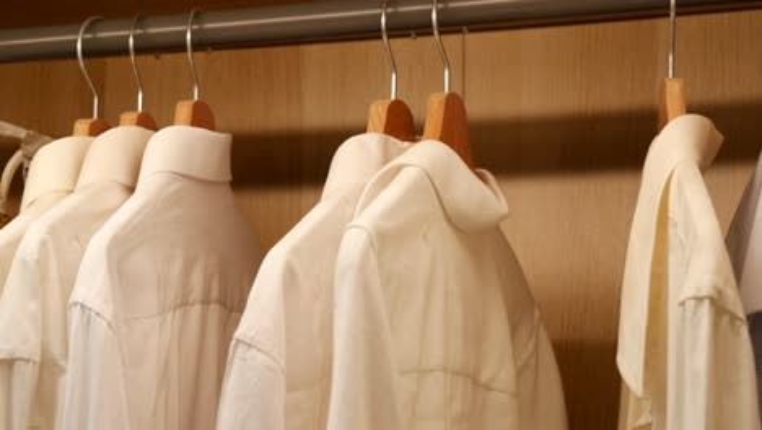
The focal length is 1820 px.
What distance is the wooden hanger located at column 93, row 121 from the camera at? 1.58 meters
Estimate the camera's range to the surface at column 62, row 183. 1.53 meters
Find the depth of the hanger hook located at column 82, row 62. 1.57 meters
What distance is the surface at column 342, row 171 from the camera at? 1.42 meters
Along the viewing direction, how far away is the surface at column 202, row 142? 1.49 meters
Estimate depth: the surface at column 733, row 90. 1.63 meters
I need the actual distance from the surface at column 342, row 171 to the surface at column 62, row 183, not the on-screen one. 0.26 meters
